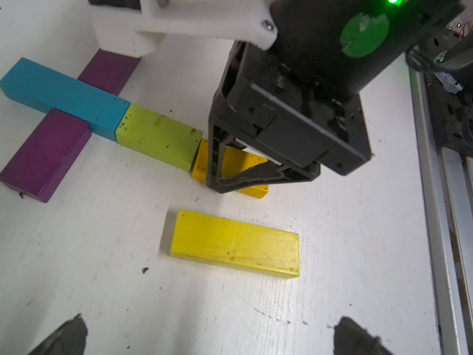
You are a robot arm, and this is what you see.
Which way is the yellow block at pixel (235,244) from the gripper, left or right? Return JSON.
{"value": "right"}

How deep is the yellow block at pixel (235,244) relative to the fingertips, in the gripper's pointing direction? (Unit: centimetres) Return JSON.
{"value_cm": 7.8}

